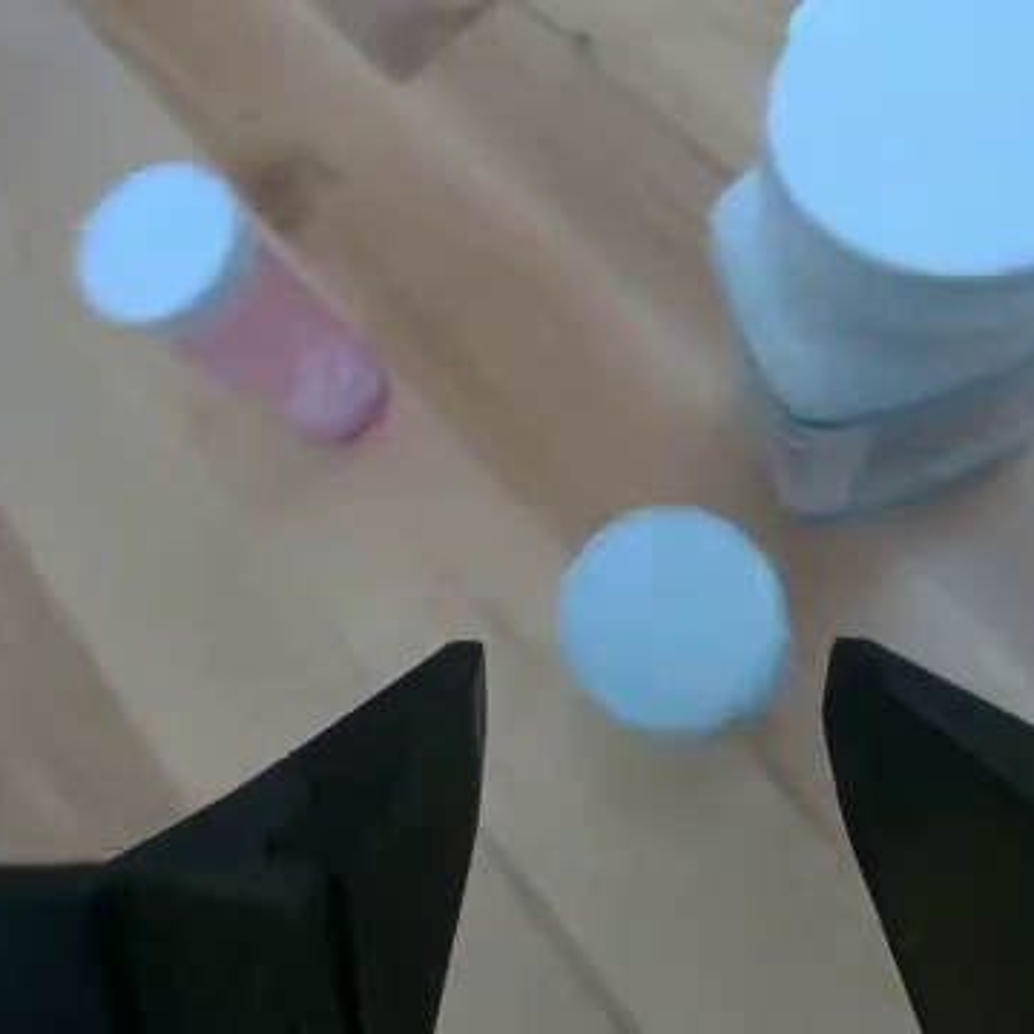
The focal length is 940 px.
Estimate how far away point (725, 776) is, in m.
0.162
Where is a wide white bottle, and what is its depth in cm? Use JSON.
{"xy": [949, 245], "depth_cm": 9.0}
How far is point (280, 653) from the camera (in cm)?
18.6
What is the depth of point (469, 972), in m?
0.162
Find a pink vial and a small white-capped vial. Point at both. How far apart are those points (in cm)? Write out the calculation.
Pink vial: at (231, 303), depth ≈ 13.9 cm
Small white-capped vial: at (670, 621), depth ≈ 10.9 cm
Gap in the image plane ≈ 7.6 cm
Depth gap = 13.9 − 10.9 = 3.0 cm
Distance = √(gap in the image plane² + depth gap²) = √(7.6² + 3.0²) = 8.2 cm
